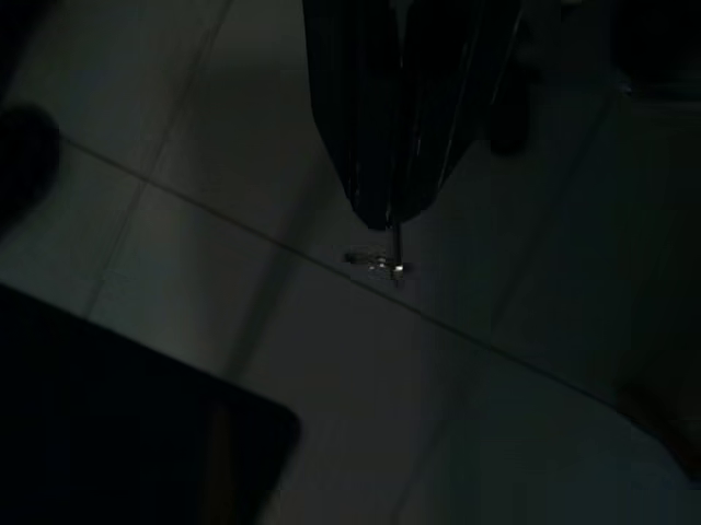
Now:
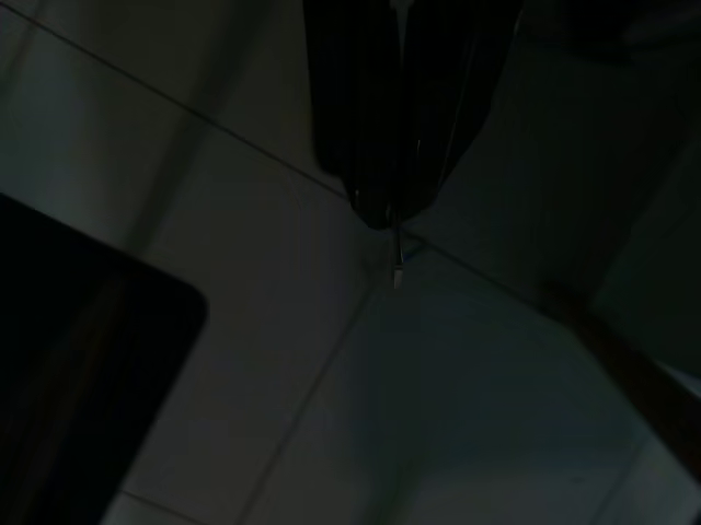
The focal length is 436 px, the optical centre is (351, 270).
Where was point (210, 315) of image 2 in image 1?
[305, 427]
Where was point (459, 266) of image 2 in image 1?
[536, 369]
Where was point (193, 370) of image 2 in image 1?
[288, 478]
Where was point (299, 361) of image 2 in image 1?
[388, 464]
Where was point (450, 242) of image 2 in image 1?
[528, 348]
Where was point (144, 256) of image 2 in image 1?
[244, 378]
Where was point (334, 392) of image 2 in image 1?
[420, 490]
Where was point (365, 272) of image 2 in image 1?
[450, 381]
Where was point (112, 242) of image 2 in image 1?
[215, 367]
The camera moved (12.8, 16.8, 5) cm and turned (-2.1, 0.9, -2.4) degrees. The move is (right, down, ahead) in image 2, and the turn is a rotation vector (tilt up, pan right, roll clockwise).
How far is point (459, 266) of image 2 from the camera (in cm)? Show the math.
In image 1: (536, 369)
Lens distortion: small
Without the rotation = (536, 369) rotated by (2.1, -0.9, 2.4) degrees = (523, 359)
Disparity in y = 359 - 266 = 93 px
Pixels from centre = 359 - 270 = 89 px
Depth = (focal length × move down - pixels from centre × move ahead) / disparity = (436 × 16.8 - 89 × 5) / 93 = (7324.8 - 445) / 93 = 6879.8 / 93 = 74.0 cm
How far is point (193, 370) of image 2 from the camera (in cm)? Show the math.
In image 1: (288, 478)
Lens distortion: small
Without the rotation = (288, 478) rotated by (2.1, -0.9, 2.4) degrees = (274, 456)
Disparity in y = 456 - 370 = 86 px
Pixels from centre = 456 - 270 = 186 px
Depth = (focal length × move down - pixels from centre × move ahead) / disparity = (436 × 16.8 - 186 × 5) / 86 = (7324.8 - 930) / 86 = 6394.8 / 86 = 74.4 cm
